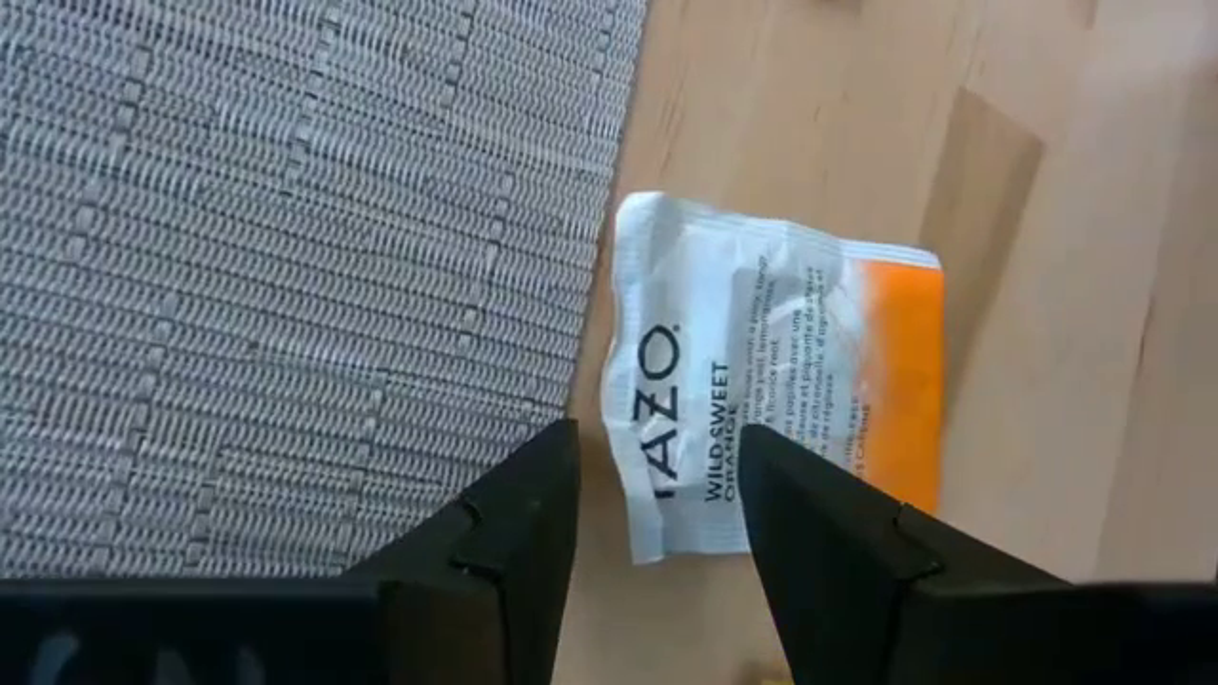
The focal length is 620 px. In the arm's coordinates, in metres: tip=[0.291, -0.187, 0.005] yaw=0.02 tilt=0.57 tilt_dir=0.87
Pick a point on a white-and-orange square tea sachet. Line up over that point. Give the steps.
White-and-orange square tea sachet: at (771, 398)
Where the gripper would land: (663, 454)
Offset right in the picture ≈ 0.023 m
Offset up in the picture ≈ 0.011 m
Picture right, in the arm's axes = (cos(yaw), sin(yaw)) = (cos(0.02), sin(0.02)) = (1.000, 0.020)
Picture up, in the arm's axes = (-sin(yaw), cos(yaw)) = (-0.020, 1.000)
Move = offset right · picture right + offset up · picture up = 0.023 · (1.000, 0.020) + 0.011 · (-0.020, 1.000) = (0.023, 0.011) m
Target = tip + move = (0.291, -0.187) + (0.023, 0.011) = (0.314, -0.176) m
Distance to move = √(0.023² + 0.011²) = 0.025 m
Lined up already (within 0.02 m)? 0.025 ≥ 0.02, so no
